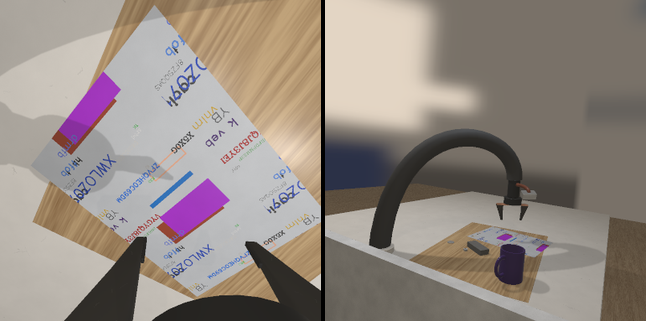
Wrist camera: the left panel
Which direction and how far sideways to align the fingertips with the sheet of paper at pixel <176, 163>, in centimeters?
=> Roughly 1.1 centimeters left for the sheet of paper at pixel <176, 163>.
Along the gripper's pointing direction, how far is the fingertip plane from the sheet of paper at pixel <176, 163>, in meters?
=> Around 0.081 meters to go.
